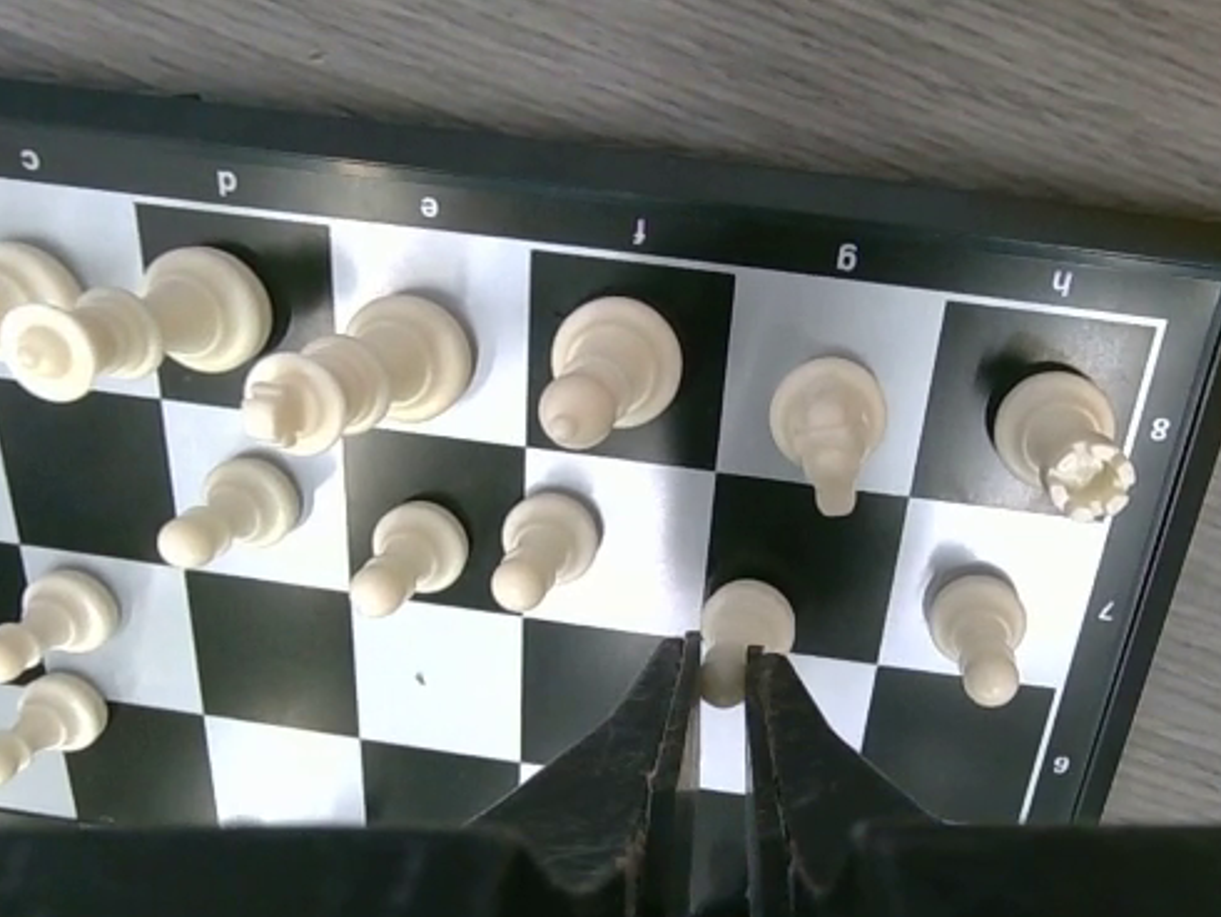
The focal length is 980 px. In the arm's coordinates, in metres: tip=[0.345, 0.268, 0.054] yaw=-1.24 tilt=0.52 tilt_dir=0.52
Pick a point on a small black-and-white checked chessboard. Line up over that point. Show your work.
Small black-and-white checked chessboard: pixel (262, 703)
Where the gripper would land: (724, 657)
Gap right in the picture ≈ -0.090 m
Gap up in the picture ≈ -0.023 m
Picture right, in the arm's axes = (cos(yaw), sin(yaw)) = (cos(-1.24), sin(-1.24)) = (0.325, -0.946)
Picture up, in the arm's axes = (-sin(yaw), cos(yaw)) = (0.946, 0.325)
Move = gap right * picture right + gap up * picture up = -0.090 * (0.325, -0.946) + (-0.023) * (0.946, 0.325) = (-0.051, 0.078) m
Target = tip + move = (0.345, 0.268) + (-0.051, 0.078) = (0.294, 0.346) m
Length of the move = sqrt((-0.051)^2 + 0.078^2) = 0.093 m
Lined up to begin with (within 0.02 m)? 0.093 >= 0.02, so no
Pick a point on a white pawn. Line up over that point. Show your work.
White pawn: pixel (68, 606)
Where the gripper would land: (724, 657)
Gap right in the picture ≈ -0.119 m
Gap up in the picture ≈ -0.001 m
Picture right, in the arm's axes = (cos(yaw), sin(yaw)) = (cos(-1.24), sin(-1.24)) = (0.325, -0.946)
Picture up, in the arm's axes = (-sin(yaw), cos(yaw)) = (0.946, 0.325)
Move = gap right * picture right + gap up * picture up = -0.119 * (0.325, -0.946) + (-0.001) * (0.946, 0.325) = (-0.040, 0.112) m
Target = tip + move = (0.345, 0.268) + (-0.040, 0.112) = (0.305, 0.380) m
Length of the move = sqrt((-0.040)^2 + 0.112^2) = 0.119 m
Lined up to begin with (within 0.02 m)? 0.119 >= 0.02, so no
